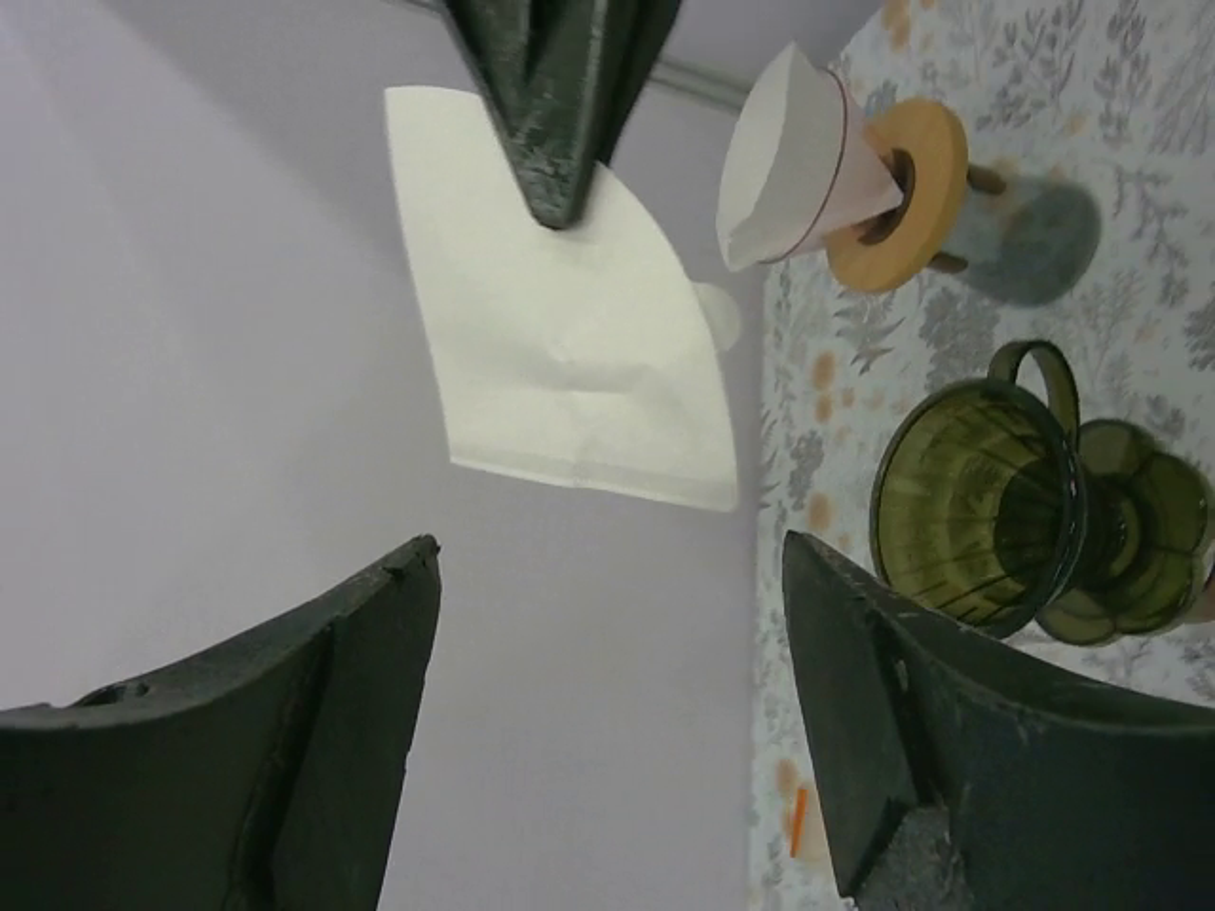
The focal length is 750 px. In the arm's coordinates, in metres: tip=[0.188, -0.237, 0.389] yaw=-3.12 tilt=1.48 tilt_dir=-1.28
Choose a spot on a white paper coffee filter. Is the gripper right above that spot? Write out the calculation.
White paper coffee filter: at (566, 336)
Where the gripper would land: right of the image
Gap right in the image ≈ -0.030 m
Gap up in the image ≈ 0.070 m
Image right, in the arm's axes = (cos(yaw), sin(yaw)) = (cos(-3.12), sin(-3.12)) = (-1.000, -0.022)
Image up, in the arm's axes = (-sin(yaw), cos(yaw)) = (0.022, -1.000)
Move = gap right × image right + gap up × image up = -0.030 × (-1.000, -0.022) + 0.070 × (0.022, -1.000) = (0.032, -0.069) m
Goal = tip + move = (0.188, -0.237) + (0.032, -0.069) = (0.220, -0.306) m
Length of the move = √(0.032² + (-0.069)²) = 0.076 m
Lined up (within 0.02 m)? 0.076 ≥ 0.02, so no
